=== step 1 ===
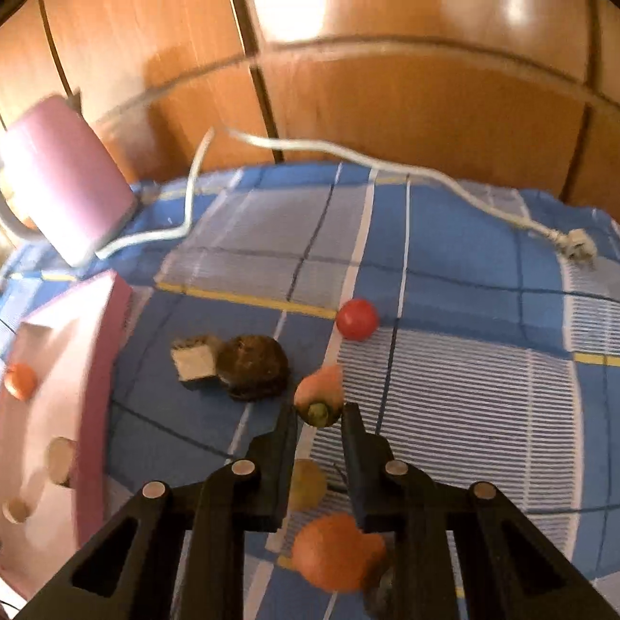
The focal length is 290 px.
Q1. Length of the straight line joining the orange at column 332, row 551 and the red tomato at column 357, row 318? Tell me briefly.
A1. The distance is about 12.6 centimetres.

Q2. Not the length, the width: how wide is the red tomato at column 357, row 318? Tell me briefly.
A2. roughly 2.6 centimetres

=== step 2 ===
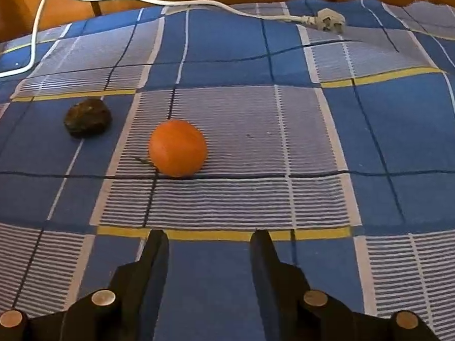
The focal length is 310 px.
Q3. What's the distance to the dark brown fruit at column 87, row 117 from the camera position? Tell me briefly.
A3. The depth is 25.4 centimetres.

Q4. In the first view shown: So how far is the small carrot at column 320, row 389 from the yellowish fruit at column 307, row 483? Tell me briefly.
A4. About 4.8 centimetres, straight-line.

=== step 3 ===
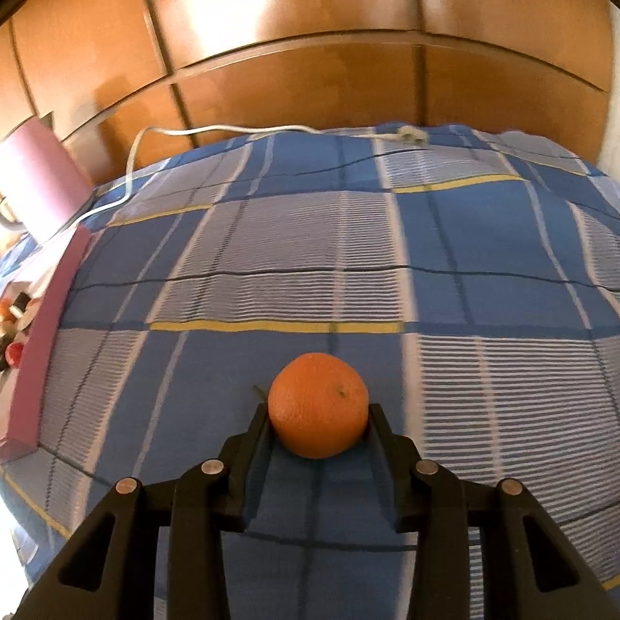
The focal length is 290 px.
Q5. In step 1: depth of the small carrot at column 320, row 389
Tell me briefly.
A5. Depth: 11.6 centimetres.

